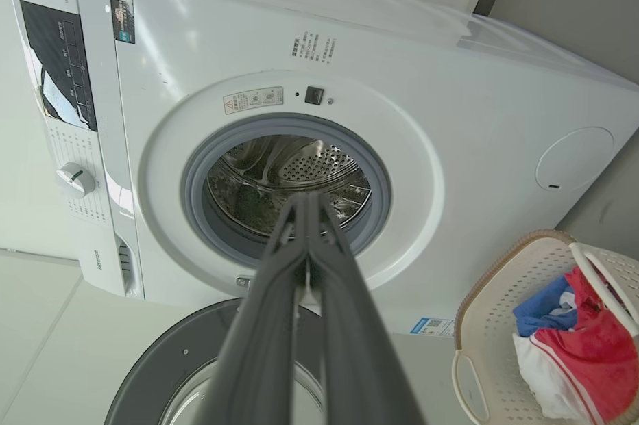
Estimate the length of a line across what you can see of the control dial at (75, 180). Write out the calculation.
Physical size: about 5.3 cm
Endpoints: (64, 165), (85, 194)
Size in pixels = sqrt((85 - 64)^2 + (194 - 165)^2) = 36 px
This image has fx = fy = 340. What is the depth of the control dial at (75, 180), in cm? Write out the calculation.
Depth = focal length * physical size / size in pixels = 340 * 5.3 / 36 = 50.1 cm
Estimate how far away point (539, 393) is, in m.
0.484
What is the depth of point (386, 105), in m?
0.445
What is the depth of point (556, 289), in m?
0.501
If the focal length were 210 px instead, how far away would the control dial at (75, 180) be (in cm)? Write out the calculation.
Depth = focal length * physical size / size in pixels = 210 * 5.3 / 36 = 30.9 cm
